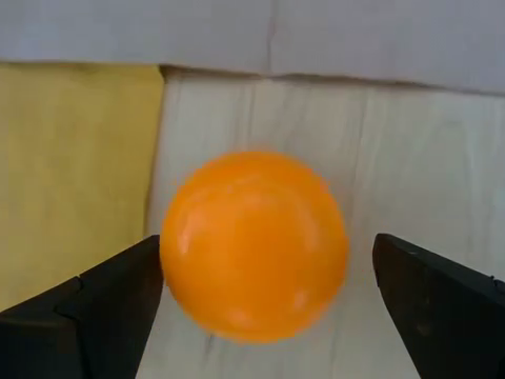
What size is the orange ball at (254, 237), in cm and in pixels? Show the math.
Actual size ≈ 5.0 cm
Endpoints: (254, 152), (254, 342)
Size in the image = 342 − 152 = 190 px
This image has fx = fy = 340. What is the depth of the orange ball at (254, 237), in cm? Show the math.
Depth = focal length × actual size / size in the image = 340 × 5.0 / 190 = 8.9 cm
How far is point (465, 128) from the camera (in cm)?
11.7
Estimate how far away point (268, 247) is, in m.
0.083
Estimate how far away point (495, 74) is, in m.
0.117
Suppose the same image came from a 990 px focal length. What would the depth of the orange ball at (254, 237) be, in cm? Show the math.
Depth = focal length × actual size / size in the image = 990 × 5.0 / 190 = 26.1 cm
